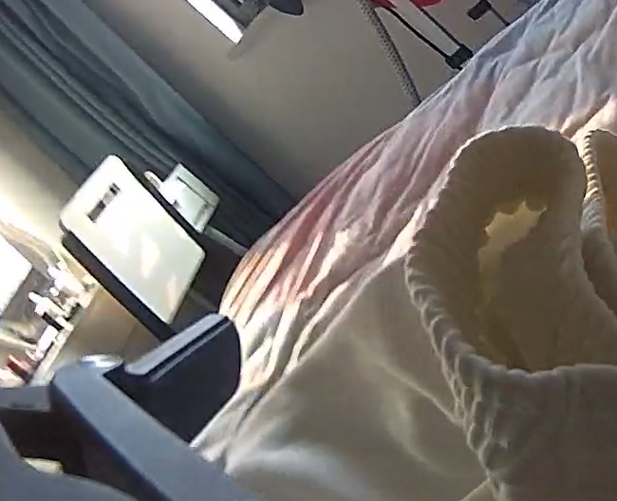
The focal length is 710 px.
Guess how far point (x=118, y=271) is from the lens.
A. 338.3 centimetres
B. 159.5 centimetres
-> B
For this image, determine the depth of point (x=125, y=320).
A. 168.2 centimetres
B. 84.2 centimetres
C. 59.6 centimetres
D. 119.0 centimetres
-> A
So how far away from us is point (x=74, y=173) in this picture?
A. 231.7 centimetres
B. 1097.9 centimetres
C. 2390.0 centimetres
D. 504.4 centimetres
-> A
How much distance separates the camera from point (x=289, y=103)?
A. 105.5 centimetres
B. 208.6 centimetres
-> B
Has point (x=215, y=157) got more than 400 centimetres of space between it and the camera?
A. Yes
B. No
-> B
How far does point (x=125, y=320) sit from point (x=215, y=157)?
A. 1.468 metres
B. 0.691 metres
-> B
